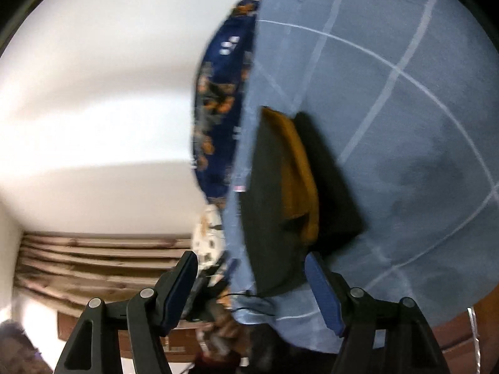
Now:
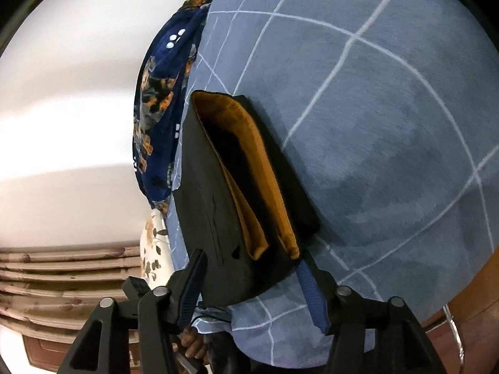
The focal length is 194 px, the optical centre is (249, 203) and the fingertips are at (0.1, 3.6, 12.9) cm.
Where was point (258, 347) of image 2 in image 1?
[300, 334]
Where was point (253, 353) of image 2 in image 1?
[295, 340]
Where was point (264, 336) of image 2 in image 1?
[308, 324]
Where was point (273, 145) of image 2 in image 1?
[325, 161]
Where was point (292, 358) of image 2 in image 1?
[332, 344]
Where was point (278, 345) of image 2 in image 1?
[321, 332]
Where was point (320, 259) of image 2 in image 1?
[364, 255]
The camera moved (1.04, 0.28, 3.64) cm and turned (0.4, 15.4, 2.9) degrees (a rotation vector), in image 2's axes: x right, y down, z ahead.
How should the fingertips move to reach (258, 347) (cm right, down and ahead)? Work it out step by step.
Match in image 1: (300, 334)
Lens distortion: too large to triangulate
Depth ≈ 18.8 cm
Right of the camera ≈ 1.0 cm
Down from the camera ≈ 17.4 cm
Offset = (right, down, depth) - fingertips = (1.0, 17.4, 18.8) - (0.1, 3.6, 12.9) = (0.9, 13.8, 5.9) cm
Between the fingers? no
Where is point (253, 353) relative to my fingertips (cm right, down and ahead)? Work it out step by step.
Match in image 1: (295, 340)
Lens distortion: too large to triangulate
Depth ≈ 19.0 cm
Right of the camera ≈ 0.4 cm
Down from the camera ≈ 18.8 cm
Offset = (right, down, depth) - fingertips = (0.4, 18.8, 19.0) - (0.1, 3.6, 12.9) = (0.3, 15.2, 6.1) cm
Between the fingers? no
